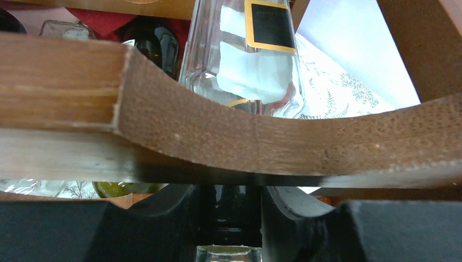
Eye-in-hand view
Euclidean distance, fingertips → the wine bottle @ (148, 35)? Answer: 205 mm
